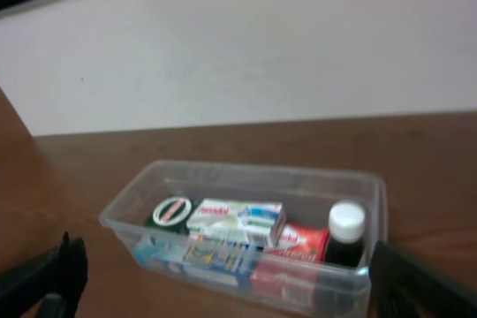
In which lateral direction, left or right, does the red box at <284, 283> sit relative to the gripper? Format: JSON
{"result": "right"}
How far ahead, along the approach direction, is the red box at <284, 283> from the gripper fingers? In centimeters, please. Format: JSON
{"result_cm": 12.8}
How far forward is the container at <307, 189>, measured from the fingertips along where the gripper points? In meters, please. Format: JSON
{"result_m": 0.232}
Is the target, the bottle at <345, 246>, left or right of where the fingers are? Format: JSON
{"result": "right"}
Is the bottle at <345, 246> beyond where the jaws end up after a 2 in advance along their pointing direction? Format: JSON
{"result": true}
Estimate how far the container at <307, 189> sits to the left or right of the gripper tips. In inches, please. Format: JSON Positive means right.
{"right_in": 3.8}
